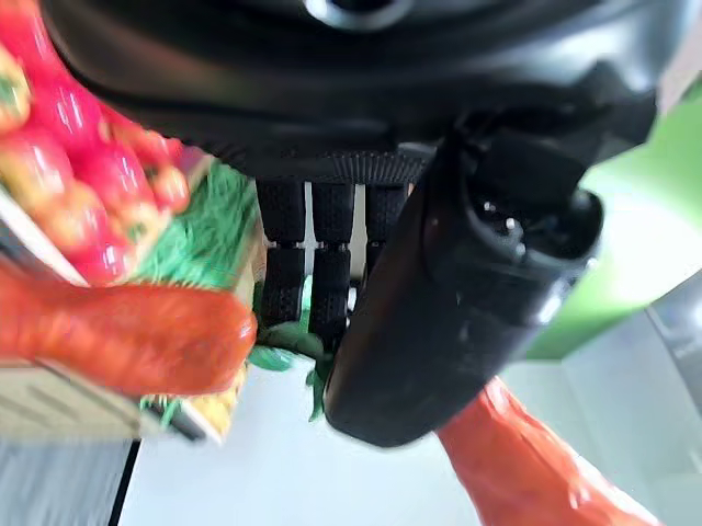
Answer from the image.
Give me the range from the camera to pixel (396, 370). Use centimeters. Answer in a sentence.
The depth of pixel (396, 370) is 7.8 cm.
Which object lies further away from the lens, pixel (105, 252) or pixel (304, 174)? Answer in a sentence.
Comparing pixel (304, 174) and pixel (105, 252), the more distant object is pixel (105, 252).
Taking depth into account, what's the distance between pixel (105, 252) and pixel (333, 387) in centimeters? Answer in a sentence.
A string stretched from pixel (105, 252) to pixel (333, 387) would measure 35.0 cm.
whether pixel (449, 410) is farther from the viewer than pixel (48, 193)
No.
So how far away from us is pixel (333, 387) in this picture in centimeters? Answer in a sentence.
Along the camera's viewing axis, pixel (333, 387) is 9.5 cm out.
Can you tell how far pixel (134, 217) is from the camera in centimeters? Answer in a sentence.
Pixel (134, 217) has a depth from the camera of 36.7 cm.
